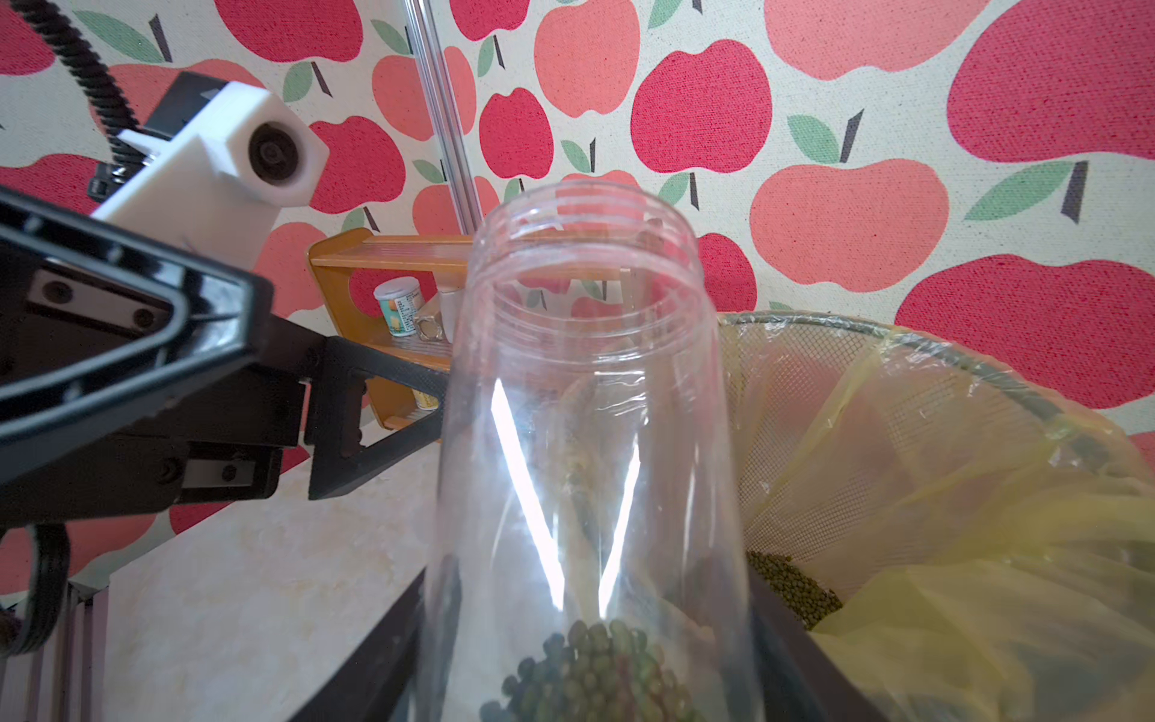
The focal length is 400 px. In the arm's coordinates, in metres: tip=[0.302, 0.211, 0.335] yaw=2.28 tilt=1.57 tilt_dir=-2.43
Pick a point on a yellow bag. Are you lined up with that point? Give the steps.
Yellow bag: pixel (948, 630)
Spot straight below the gripper: below the image
Gap right in the image ~ 0.107 m
Gap up in the image ~ 0.013 m
Image right, in the arm's axes = (cos(yaw), sin(yaw)) = (cos(2.28), sin(2.28)) = (-0.651, 0.759)
Image up, in the arm's axes = (-sin(yaw), cos(yaw)) = (-0.759, -0.651)
Move = gap right * image right + gap up * image up = 0.107 * (-0.651, 0.759) + 0.013 * (-0.759, -0.651) = (-0.080, 0.073) m
Target = tip + move = (0.302, 0.211) + (-0.080, 0.073) = (0.222, 0.284) m
Distance to move = sqrt((-0.080)**2 + 0.073**2) = 0.108 m
Lined up (within 0.02 m)? 0.108 >= 0.02, so no
